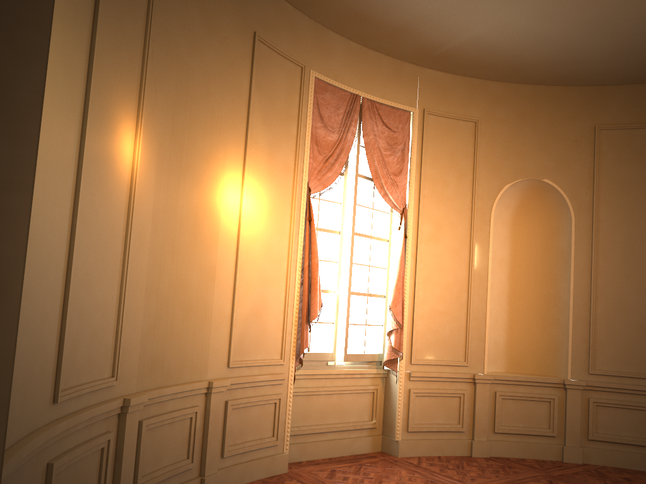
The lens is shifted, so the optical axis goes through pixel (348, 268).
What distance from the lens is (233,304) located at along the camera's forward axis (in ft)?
14.9

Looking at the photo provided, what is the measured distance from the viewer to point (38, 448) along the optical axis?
234 cm

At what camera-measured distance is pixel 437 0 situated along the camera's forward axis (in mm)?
4948

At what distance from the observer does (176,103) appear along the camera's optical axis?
12.5 feet

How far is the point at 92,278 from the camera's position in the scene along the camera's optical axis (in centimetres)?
289

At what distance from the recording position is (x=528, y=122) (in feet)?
21.3

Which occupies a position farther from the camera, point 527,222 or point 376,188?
point 527,222

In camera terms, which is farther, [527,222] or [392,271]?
[527,222]

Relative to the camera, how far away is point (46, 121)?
218cm

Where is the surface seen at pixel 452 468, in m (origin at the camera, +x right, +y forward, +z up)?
(1.02, 5.54, -1.99)

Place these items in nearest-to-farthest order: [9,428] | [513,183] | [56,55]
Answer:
[9,428]
[56,55]
[513,183]

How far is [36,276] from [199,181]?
2019mm

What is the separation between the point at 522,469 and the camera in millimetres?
5683

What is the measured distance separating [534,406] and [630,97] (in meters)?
3.66

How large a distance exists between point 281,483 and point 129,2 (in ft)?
12.2

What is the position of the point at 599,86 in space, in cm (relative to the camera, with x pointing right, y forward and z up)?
(288, 645, 210)

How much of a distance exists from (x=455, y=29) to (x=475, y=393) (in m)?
3.79

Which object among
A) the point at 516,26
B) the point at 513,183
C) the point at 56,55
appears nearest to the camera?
the point at 56,55

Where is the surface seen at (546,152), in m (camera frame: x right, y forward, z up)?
(2.28, 6.46, 1.34)

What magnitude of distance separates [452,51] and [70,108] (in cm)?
438

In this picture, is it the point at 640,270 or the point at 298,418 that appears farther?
the point at 640,270

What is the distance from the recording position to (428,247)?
20.2 ft

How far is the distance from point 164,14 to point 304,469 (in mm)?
3920
